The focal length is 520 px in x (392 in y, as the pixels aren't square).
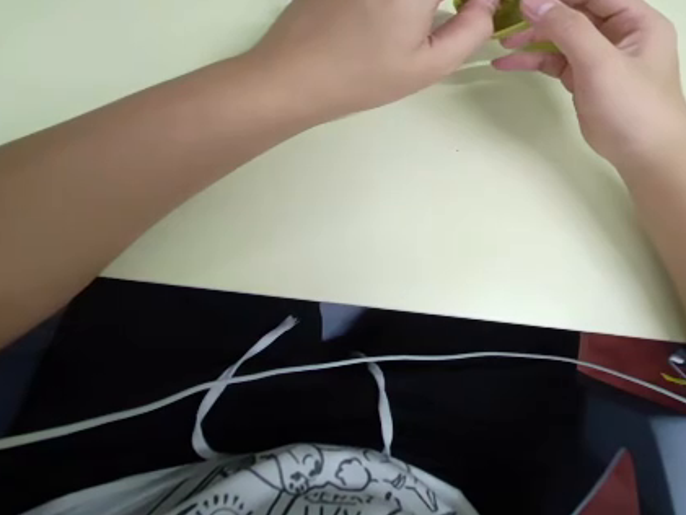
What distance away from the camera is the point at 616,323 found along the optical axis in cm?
30.2

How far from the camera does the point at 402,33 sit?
197 millimetres

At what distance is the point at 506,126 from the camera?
0.306 metres

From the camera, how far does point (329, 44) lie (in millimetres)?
202

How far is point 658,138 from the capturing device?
0.711 ft

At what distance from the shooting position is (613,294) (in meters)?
0.304

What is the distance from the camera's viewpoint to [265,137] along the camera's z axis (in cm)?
23.3
